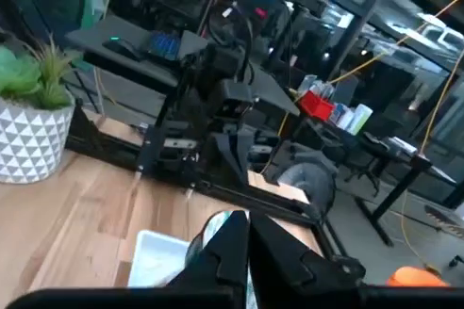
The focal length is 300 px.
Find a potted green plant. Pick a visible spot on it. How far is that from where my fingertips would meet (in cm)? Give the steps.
Where the fingertips would meet: at (249, 221), depth ≈ 10.9 cm
Potted green plant: at (19, 103), depth ≈ 40.1 cm
Ahead = object depth − fingertip depth = 40.1 − 10.9 = 29.2 cm
Right of the fingertips ≈ -27.8 cm
Down from the fingertips ≈ -10.7 cm
Total distance = √(ahead² + right² + down²) = √(29.2² + (-27.8)² + (-10.7)²) = 41.7 cm
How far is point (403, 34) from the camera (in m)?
3.726
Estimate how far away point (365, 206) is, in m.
3.513
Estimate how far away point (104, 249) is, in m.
0.423
